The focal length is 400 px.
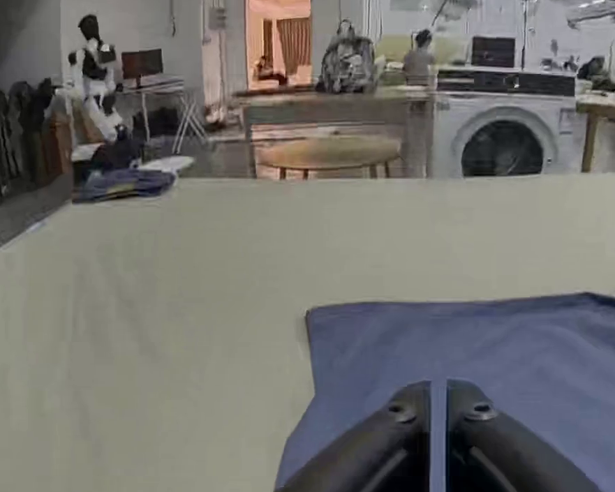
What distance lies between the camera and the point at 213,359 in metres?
0.464

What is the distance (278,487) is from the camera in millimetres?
310

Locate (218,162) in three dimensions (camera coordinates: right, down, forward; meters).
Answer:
(-0.950, -0.834, 4.097)

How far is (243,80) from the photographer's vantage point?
20.990 feet

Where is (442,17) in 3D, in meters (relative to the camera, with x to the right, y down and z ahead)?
(2.531, -4.721, 6.927)

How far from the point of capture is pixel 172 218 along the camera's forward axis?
87.7 cm

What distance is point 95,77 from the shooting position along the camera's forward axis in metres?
3.282

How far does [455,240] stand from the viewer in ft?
2.201

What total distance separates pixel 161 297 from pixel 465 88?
4.232 ft

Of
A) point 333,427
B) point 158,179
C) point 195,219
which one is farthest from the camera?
point 158,179

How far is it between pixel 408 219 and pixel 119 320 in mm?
553

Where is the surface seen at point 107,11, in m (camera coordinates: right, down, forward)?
(-2.970, -2.973, 4.501)

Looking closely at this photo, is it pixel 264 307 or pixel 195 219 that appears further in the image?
pixel 195 219

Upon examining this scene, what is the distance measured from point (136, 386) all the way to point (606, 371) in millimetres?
524

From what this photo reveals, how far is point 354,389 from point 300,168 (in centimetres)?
142.7

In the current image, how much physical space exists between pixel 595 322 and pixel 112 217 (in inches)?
38.40

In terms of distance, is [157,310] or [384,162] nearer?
[157,310]

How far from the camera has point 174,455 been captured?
34.6 cm

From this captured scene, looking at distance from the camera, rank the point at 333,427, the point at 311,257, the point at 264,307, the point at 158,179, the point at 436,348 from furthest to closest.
the point at 158,179 → the point at 311,257 → the point at 264,307 → the point at 436,348 → the point at 333,427

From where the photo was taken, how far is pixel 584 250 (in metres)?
0.567

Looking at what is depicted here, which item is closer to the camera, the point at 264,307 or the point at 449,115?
the point at 264,307

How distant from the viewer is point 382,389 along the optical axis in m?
0.392

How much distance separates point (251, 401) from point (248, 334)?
0.364 feet
